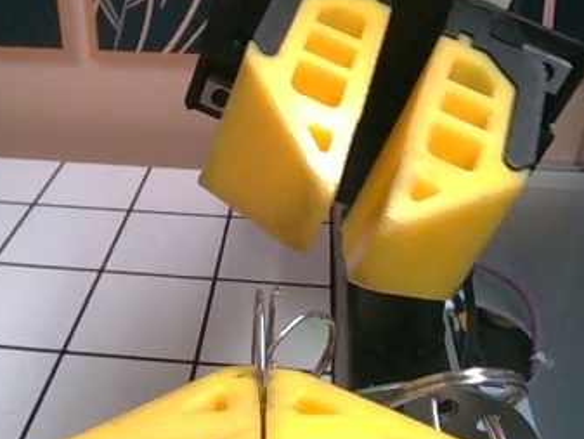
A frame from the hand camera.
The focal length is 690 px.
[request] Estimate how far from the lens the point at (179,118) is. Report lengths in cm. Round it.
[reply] about 80 cm
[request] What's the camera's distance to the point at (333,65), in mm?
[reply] about 140 mm
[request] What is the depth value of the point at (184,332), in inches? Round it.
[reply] about 21 in
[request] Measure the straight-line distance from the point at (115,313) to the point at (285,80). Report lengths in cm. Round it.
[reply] about 45 cm
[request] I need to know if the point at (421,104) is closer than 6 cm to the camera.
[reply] nope
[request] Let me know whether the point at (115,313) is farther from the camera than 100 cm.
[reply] nope
